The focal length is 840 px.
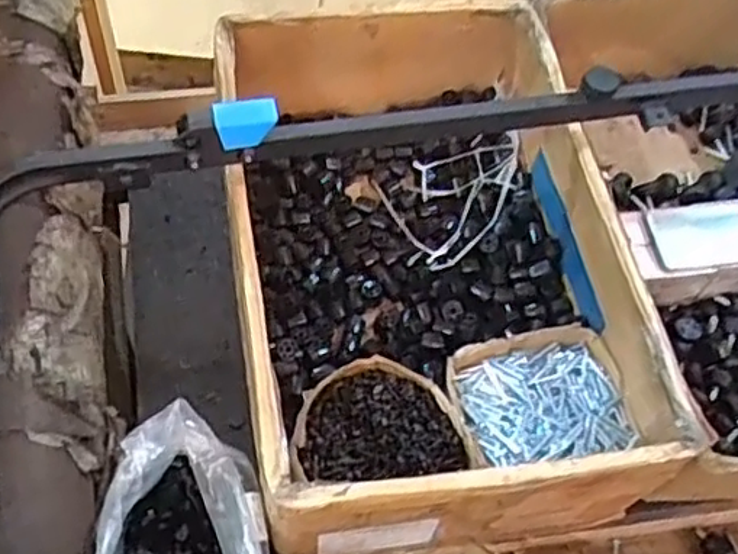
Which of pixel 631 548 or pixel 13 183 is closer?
pixel 13 183

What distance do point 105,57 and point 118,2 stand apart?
79.3cm

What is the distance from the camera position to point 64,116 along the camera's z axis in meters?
0.785

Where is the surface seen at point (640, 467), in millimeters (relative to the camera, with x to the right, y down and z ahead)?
(213, 150, 675)

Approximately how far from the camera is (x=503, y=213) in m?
0.952

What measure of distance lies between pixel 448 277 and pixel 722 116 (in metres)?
0.461

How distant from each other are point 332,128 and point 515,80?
0.222m

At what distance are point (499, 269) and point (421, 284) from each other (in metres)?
0.087

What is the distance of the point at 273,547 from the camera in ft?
2.381

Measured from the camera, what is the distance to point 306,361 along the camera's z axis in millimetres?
839

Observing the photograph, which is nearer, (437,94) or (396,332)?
(396,332)

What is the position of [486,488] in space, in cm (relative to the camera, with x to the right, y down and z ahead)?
(8.9, 16.0, 64.4)

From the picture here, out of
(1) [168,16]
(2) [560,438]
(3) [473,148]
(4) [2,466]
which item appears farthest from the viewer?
(1) [168,16]

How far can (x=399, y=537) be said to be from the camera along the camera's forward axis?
71.6cm

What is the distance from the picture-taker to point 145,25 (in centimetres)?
219.8

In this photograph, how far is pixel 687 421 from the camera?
0.682 m

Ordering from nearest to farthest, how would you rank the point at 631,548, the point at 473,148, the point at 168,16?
the point at 631,548
the point at 473,148
the point at 168,16

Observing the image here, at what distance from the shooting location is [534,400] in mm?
807

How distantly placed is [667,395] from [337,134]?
0.474 meters

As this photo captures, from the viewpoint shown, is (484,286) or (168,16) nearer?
(484,286)

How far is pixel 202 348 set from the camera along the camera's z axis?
0.894m

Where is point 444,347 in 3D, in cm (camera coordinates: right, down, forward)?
(7.7, 7.2, 86.8)

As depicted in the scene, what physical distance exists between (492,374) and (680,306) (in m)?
0.281
